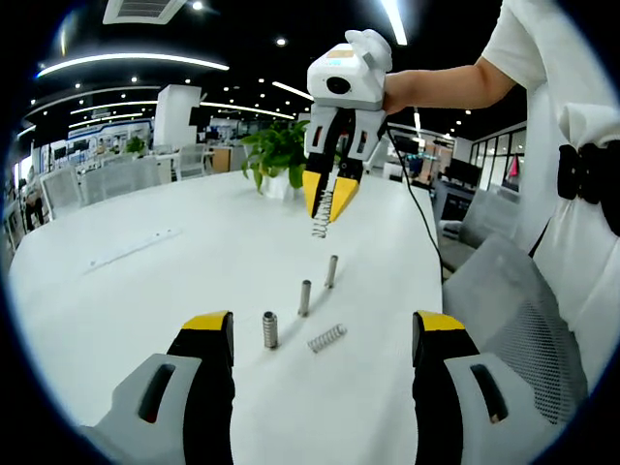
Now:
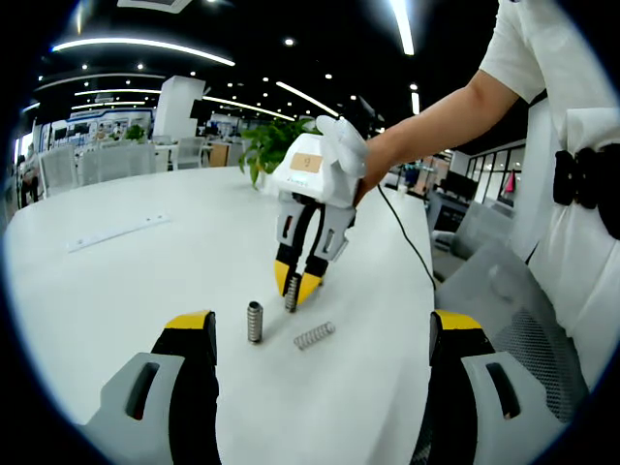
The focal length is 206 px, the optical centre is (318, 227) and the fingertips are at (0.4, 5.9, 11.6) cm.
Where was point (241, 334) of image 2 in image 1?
[258, 341]
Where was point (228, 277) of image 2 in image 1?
[240, 287]
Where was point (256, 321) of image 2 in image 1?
[271, 329]
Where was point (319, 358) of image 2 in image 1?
[331, 360]
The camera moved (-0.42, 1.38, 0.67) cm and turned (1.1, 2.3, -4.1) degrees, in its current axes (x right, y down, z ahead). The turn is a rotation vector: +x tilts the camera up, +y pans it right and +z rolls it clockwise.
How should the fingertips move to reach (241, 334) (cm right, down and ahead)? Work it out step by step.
In image 1: (258, 341)
Lens distortion: too large to triangulate
Estimated depth ~ 20.1 cm
Right of the camera ~ -8.8 cm
Down from the camera ~ 12.3 cm
From the fingertips = (right, down, depth) - fingertips = (-8.8, 12.3, 20.1) - (0.4, 5.9, 11.6) = (-9.2, 6.4, 8.5) cm
Would the fingertips close on that exact spot? no
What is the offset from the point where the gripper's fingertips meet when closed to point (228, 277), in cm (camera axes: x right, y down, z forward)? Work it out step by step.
In image 1: (240, 287)
Lens distortion: small
Corrected for the turn = (240, 287) rotated by (-1.1, -2.3, 4.1) degrees = (226, 286)
Disparity in y = 286 - 277 = 9 px, too small to triangulate
Estimated depth ~ 28.6 cm
Right of the camera ~ -13.8 cm
Down from the camera ~ 7.7 cm
From the fingertips = (right, down, depth) - fingertips = (-13.8, 7.7, 28.6) - (0.4, 5.9, 11.6) = (-14.2, 1.8, 17.0) cm
Would the fingertips close on that exact spot? no
